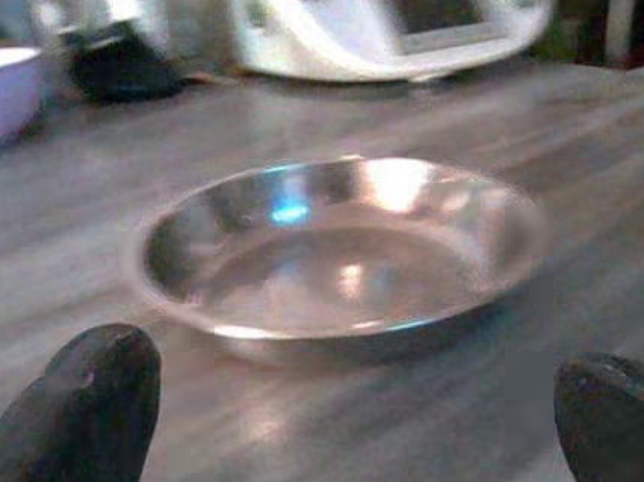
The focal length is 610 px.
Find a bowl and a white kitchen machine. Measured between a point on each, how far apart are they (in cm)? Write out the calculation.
Bowl: pixel (357, 259), depth: about 25.1 cm
White kitchen machine: pixel (330, 21), depth: about 48.2 cm
Gap in the image plane: about 21.4 cm
Depth gap = 48.2 - 25.1 = 23.1 cm
Total distance = sqrt(gap in the image plane^2 + depth gap^2) = sqrt(21.4^2 + 23.1^2) = 31.5 cm
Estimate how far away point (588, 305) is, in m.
0.212
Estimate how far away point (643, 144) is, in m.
0.353
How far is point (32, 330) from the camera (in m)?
0.234
